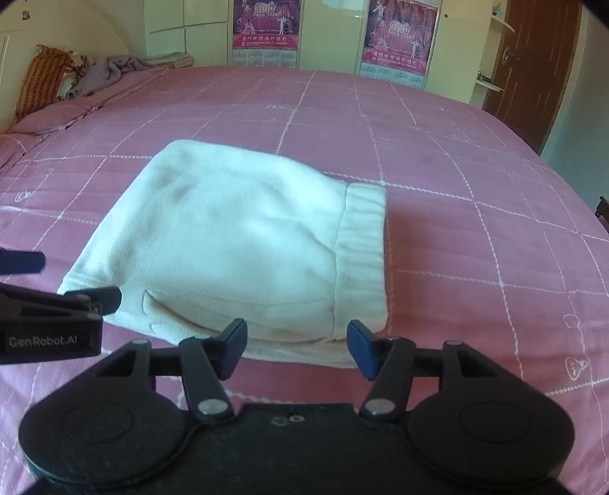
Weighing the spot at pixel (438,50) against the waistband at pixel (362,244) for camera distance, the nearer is the waistband at pixel (362,244).
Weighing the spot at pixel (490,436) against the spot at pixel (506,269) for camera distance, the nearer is the spot at pixel (490,436).
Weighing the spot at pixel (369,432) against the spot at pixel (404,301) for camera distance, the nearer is the spot at pixel (369,432).
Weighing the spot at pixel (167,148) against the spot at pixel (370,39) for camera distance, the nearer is the spot at pixel (167,148).
